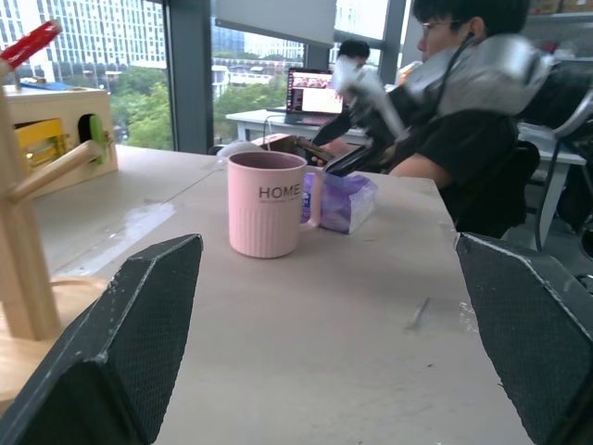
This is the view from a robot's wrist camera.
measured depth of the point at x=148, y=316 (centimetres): 7
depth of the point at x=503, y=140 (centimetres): 83
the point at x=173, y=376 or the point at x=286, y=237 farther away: point at x=286, y=237
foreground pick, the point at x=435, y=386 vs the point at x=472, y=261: point at x=472, y=261
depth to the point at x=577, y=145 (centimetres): 36
